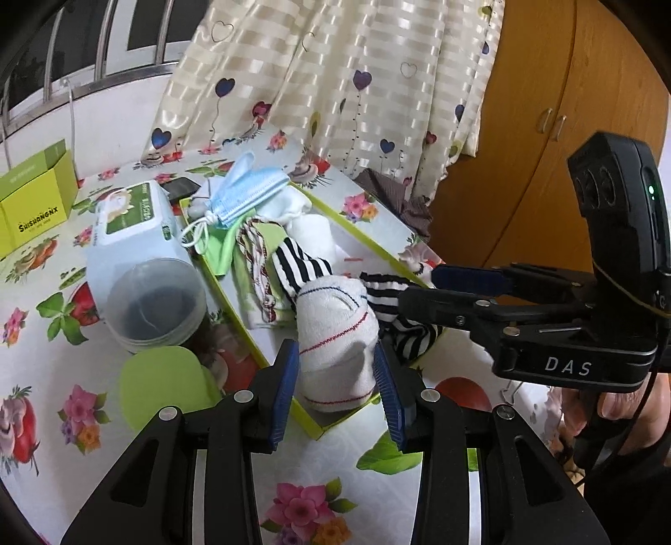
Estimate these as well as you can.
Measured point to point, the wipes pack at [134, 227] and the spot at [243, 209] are 9.8 centimetres apart.
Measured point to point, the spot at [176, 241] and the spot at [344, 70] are 54.0 centimetres apart.
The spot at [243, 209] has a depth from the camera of 20.8 centimetres.
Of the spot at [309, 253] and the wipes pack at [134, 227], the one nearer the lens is the wipes pack at [134, 227].
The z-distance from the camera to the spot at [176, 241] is 17.4 centimetres.
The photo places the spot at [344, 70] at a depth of 43.9 centimetres.
